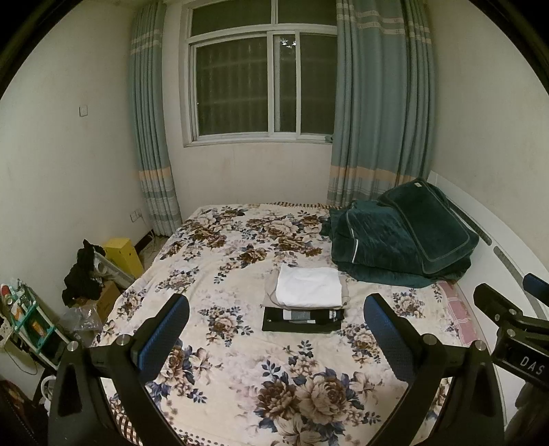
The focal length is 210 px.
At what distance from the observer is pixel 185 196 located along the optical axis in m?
1.51

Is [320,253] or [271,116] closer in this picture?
[320,253]

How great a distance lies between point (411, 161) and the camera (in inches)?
43.01

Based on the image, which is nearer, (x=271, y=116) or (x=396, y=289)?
(x=396, y=289)

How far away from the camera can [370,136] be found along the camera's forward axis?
108.1cm

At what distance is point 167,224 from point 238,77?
4.046 ft

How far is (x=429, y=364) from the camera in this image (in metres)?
0.06

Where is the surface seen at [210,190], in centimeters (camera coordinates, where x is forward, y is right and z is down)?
(145.4, -46.8, -28.5)

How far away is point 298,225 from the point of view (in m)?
1.05

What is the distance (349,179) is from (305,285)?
0.91m

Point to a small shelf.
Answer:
(26,317)

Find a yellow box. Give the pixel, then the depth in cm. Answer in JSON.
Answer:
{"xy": [124, 254], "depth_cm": 106.7}

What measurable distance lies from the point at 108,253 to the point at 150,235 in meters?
0.54

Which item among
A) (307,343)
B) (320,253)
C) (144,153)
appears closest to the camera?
(307,343)

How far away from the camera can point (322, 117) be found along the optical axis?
121.4 cm

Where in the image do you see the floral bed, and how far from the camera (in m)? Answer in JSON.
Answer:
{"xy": [240, 261], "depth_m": 0.832}

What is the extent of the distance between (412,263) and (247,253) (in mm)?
667

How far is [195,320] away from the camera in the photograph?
0.58 m

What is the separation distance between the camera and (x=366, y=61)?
0.86m

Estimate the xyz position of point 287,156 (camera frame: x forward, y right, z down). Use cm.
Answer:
(128.0, 7.5, -46.5)

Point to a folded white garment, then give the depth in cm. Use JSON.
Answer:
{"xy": [309, 286], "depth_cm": 53.9}
